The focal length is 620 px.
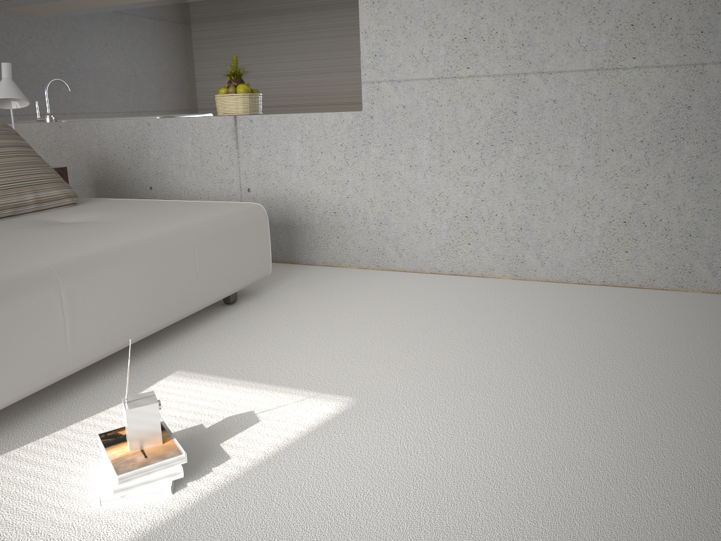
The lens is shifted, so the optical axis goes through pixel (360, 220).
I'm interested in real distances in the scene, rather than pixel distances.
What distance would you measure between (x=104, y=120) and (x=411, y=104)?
243 centimetres

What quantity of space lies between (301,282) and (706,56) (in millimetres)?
2512

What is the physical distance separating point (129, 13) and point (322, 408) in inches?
283

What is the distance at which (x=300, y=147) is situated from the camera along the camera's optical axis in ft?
13.4

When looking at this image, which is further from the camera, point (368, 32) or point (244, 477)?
point (368, 32)

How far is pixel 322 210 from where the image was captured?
4.11m

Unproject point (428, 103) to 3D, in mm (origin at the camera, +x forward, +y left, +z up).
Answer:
(3713, -405, 696)

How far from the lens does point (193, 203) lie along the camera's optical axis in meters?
3.62

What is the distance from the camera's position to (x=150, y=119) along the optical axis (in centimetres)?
453

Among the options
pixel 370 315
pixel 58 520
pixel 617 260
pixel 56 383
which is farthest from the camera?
pixel 617 260

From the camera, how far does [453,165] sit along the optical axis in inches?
146

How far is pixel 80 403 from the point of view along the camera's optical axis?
2.29 metres

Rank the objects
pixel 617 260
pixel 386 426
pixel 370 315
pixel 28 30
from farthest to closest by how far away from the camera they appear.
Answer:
pixel 28 30 → pixel 617 260 → pixel 370 315 → pixel 386 426

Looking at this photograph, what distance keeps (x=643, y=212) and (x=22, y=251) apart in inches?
119

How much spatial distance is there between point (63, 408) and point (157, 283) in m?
0.64

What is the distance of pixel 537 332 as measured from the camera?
9.26ft

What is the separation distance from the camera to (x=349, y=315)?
10.3 ft

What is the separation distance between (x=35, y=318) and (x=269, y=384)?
86 centimetres

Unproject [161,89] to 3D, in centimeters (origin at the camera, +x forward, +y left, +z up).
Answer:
(851, 272, 179)

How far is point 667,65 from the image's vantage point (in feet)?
10.5

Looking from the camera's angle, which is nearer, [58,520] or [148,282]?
[58,520]

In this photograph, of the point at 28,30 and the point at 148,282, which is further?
the point at 28,30

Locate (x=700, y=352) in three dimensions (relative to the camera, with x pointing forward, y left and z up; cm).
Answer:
(254, -139, -54)
